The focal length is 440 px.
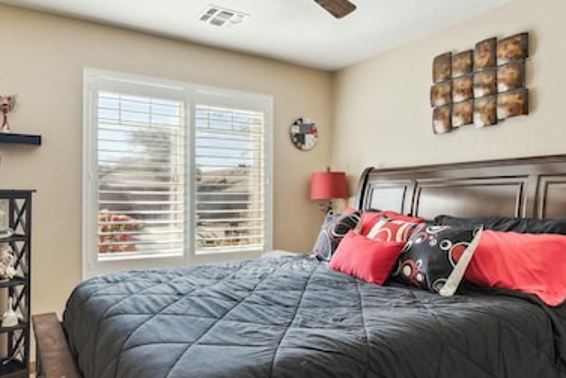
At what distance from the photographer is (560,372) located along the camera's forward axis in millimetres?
1711

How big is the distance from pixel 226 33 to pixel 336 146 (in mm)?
1653

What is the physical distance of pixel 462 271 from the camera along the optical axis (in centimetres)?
208

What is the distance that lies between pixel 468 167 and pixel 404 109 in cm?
93

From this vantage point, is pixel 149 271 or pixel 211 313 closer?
pixel 211 313

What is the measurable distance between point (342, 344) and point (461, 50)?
2765 mm

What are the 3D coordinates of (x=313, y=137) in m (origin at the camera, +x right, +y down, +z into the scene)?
(0.33, -0.53, 4.58)

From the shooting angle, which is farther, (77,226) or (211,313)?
(77,226)

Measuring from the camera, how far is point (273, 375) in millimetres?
1122

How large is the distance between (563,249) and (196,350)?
181 centimetres

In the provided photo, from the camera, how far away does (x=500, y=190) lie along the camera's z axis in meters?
2.85

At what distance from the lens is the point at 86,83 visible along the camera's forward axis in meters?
3.48

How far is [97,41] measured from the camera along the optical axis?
3532mm

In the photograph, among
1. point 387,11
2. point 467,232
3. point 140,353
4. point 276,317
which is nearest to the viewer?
point 140,353

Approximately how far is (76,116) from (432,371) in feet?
10.3

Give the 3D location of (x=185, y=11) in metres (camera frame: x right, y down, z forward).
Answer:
(-0.70, -1.30, 3.26)

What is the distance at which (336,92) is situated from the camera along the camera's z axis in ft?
15.4

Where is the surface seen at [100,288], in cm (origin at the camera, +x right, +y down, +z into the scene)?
(-88, 48, 216)

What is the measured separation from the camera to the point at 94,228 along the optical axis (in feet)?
11.4

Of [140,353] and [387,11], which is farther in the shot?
[387,11]

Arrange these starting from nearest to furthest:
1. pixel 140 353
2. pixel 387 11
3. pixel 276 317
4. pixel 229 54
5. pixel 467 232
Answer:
pixel 140 353, pixel 276 317, pixel 467 232, pixel 387 11, pixel 229 54

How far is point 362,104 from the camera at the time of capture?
170 inches

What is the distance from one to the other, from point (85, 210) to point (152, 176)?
0.58 meters
